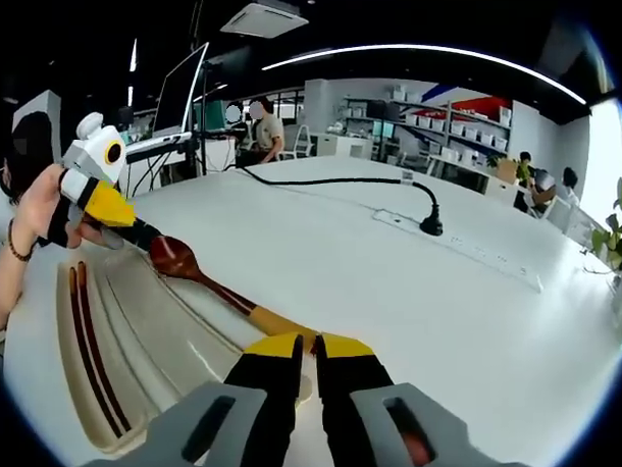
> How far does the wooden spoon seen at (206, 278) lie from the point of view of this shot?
6.4 in
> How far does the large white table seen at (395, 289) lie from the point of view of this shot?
7.0 in
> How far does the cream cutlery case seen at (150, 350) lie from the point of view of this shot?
3.9 in
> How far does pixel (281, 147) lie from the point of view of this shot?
90.4 in
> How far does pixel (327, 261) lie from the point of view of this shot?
8.3 in
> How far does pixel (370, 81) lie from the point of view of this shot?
170.6 in
